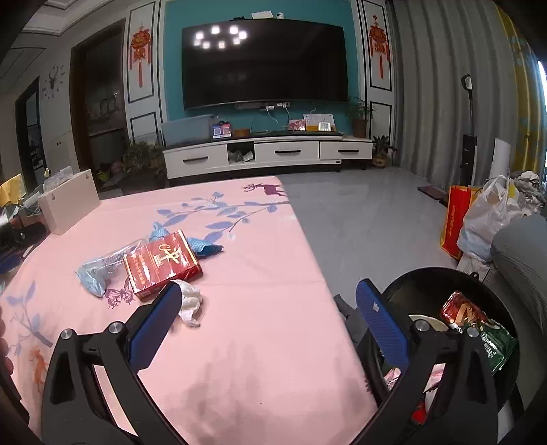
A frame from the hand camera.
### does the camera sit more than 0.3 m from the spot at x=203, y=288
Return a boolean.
false

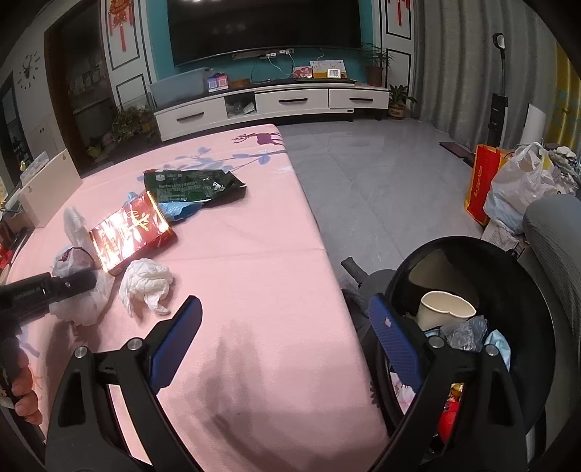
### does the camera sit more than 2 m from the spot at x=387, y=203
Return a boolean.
false

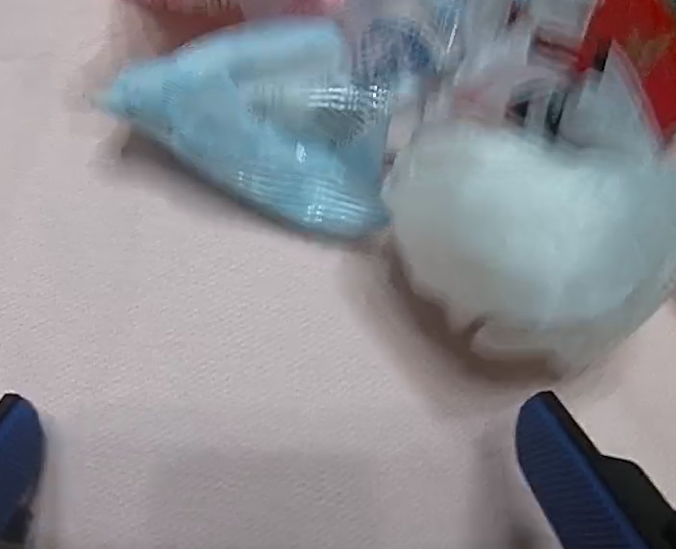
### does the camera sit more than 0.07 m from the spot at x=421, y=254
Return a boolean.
true

